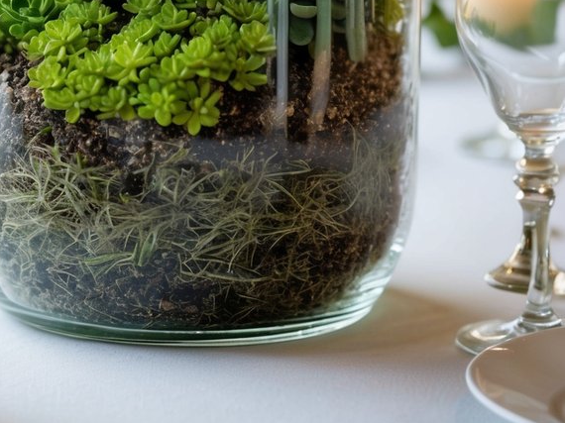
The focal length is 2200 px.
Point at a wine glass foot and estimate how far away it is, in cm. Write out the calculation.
Position in the image: (497, 333)
Opposite edges: (457, 341), (560, 321)
Apparent span = √((560 − 457)² + (341 − 321)²) = 105 px
Real span ≈ 4.0 cm
Depth = focal length × real span / apparent span = 2200 × 4.0 / 105 = 83.8 cm
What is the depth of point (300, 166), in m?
0.813
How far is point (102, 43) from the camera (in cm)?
80.9
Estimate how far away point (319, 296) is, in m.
0.828
